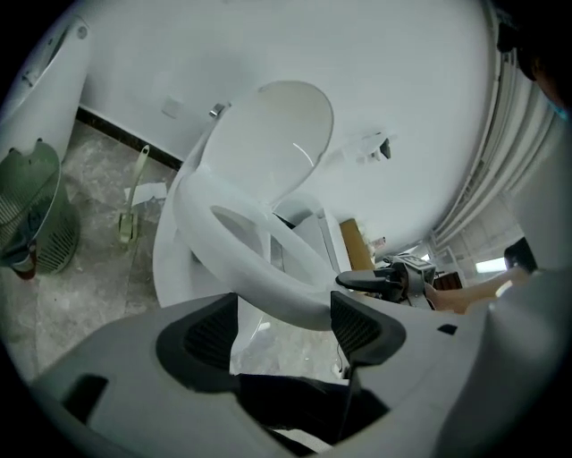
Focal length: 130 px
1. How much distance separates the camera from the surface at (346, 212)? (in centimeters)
143.0
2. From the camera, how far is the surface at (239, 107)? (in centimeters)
27.3
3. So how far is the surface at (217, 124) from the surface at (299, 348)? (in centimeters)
136.3
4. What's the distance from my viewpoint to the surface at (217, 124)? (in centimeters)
28.4
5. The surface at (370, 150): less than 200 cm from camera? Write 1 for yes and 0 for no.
1
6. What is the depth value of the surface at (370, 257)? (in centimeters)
130.0
